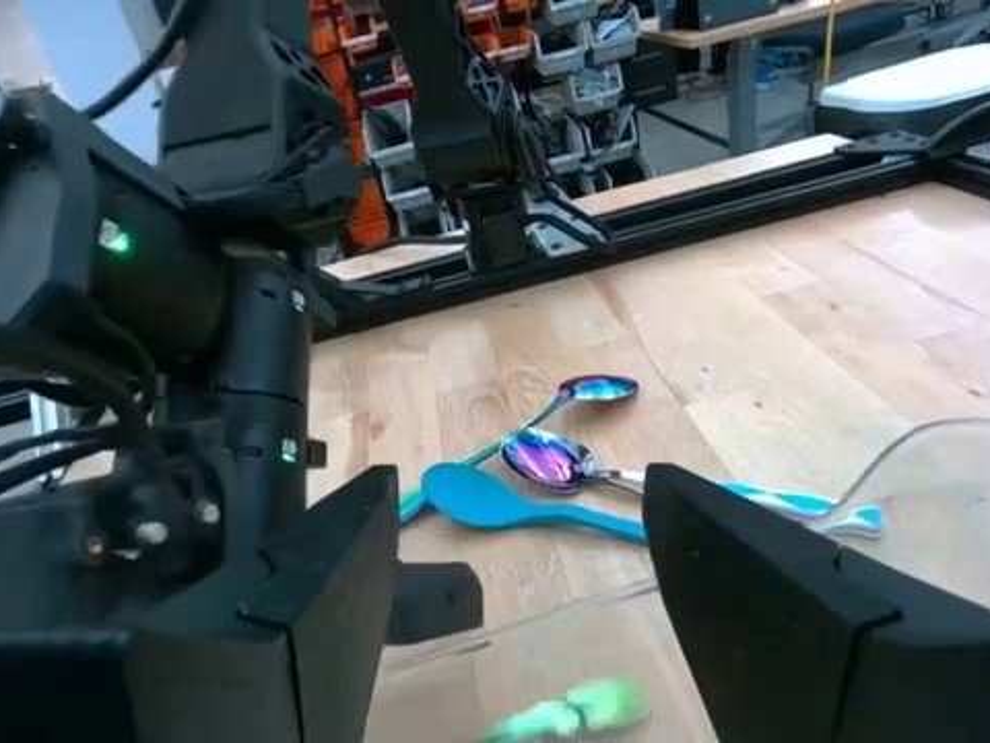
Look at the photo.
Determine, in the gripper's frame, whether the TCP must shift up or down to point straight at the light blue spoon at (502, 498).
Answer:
down
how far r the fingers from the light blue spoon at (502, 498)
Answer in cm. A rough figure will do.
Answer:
24
